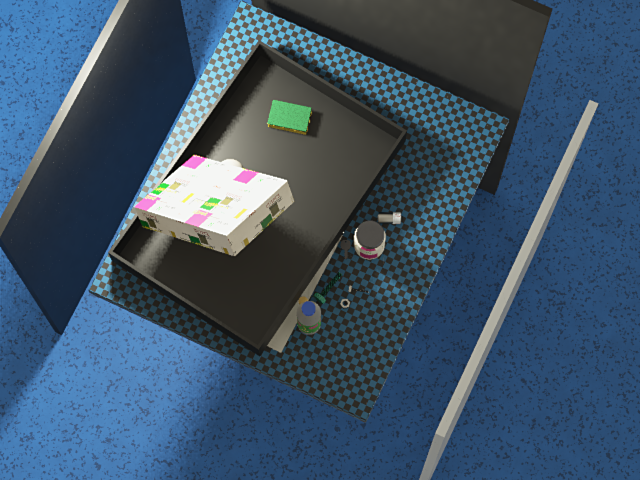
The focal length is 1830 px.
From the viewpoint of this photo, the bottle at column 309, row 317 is 394 cm away.
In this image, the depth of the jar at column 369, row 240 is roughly 401 cm.
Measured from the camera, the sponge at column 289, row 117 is 416 cm away.
